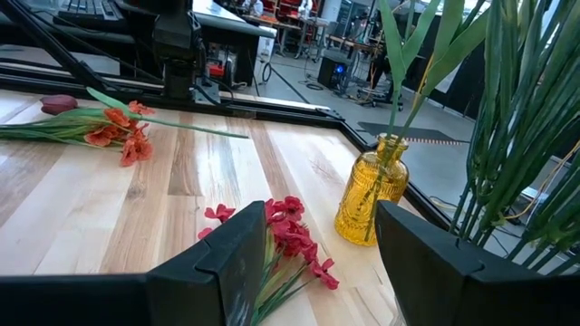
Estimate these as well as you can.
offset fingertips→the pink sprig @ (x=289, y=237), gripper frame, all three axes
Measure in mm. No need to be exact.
16 millimetres to the left, 104 millimetres down and 139 millimetres forward
